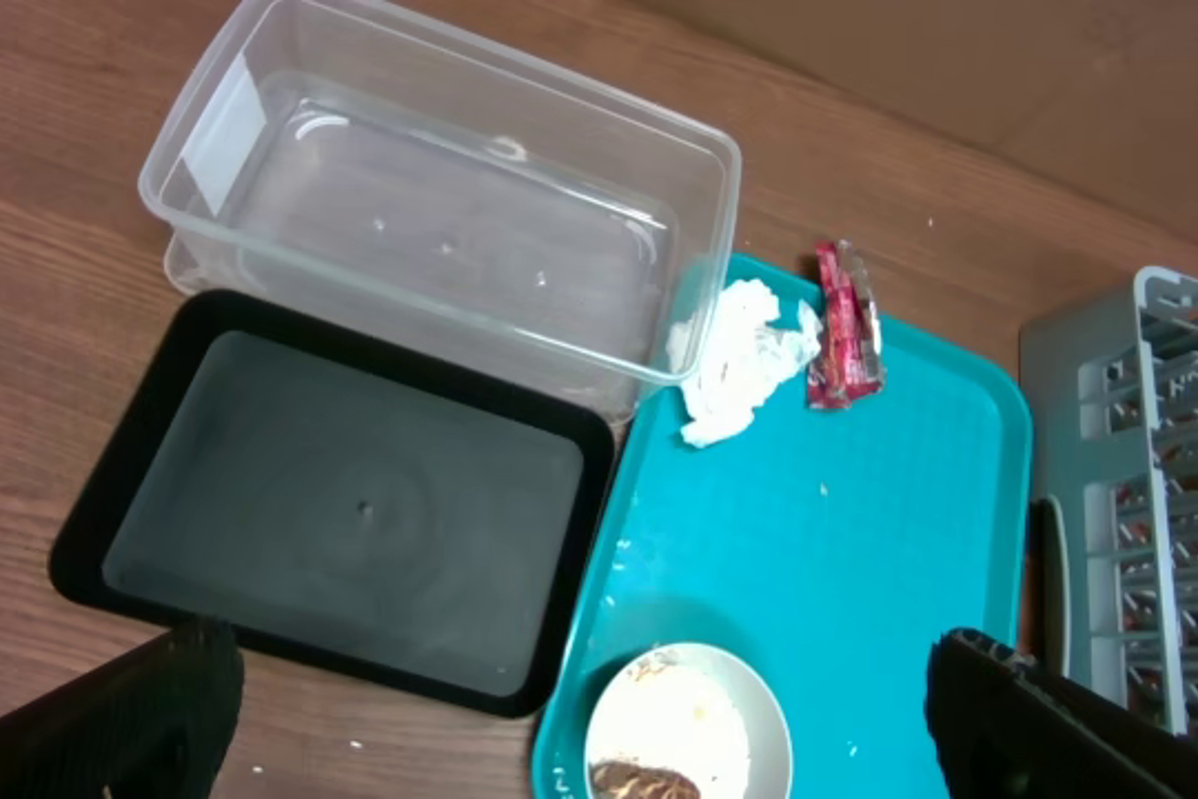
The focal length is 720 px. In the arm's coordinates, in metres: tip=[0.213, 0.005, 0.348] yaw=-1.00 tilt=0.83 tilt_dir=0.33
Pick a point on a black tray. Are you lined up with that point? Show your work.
Black tray: pixel (342, 498)
Spot straight below the gripper: (430, 657)
Error right in the image ≈ -0.059 m
Error up in the image ≈ 0.089 m
Image right, in the arm's axes = (cos(yaw), sin(yaw)) = (cos(-1.00), sin(-1.00)) = (0.540, -0.841)
Image up, in the arm's axes = (-sin(yaw), cos(yaw)) = (0.841, 0.540)
Move = error right × image right + error up × image up = -0.059 × (0.540, -0.841) + 0.089 × (0.841, 0.540) = (0.043, 0.098) m
Goal = tip + move = (0.213, 0.005) + (0.043, 0.098) = (0.256, 0.103) m
Distance to move = √(0.043² + 0.098²) = 0.107 m
Lined up (within 0.02 m)? 0.107 ≥ 0.02, so no
